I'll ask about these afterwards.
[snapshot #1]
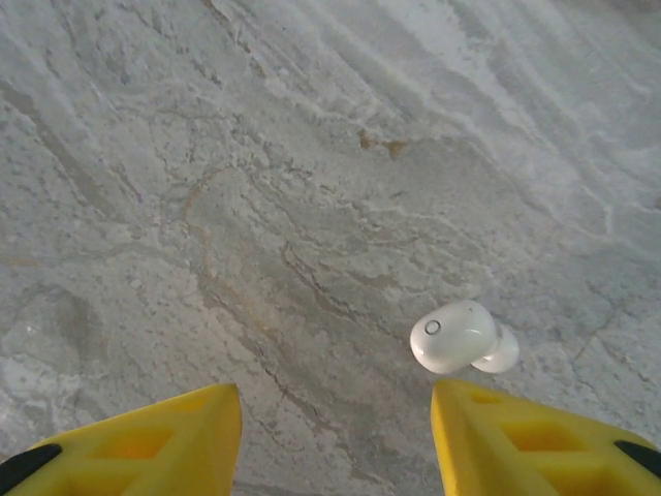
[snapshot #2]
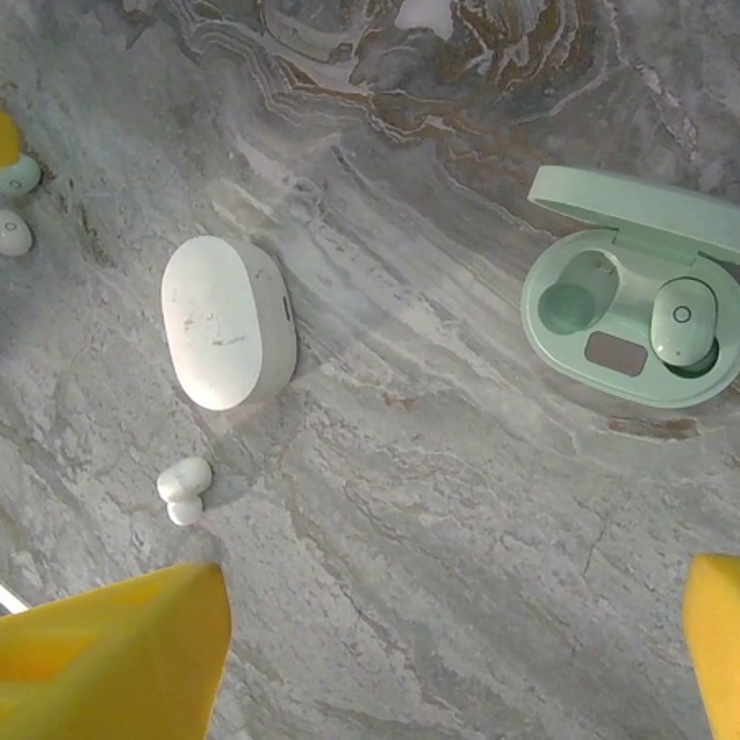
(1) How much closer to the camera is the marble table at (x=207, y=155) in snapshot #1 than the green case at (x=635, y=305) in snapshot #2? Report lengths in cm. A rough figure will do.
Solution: 6
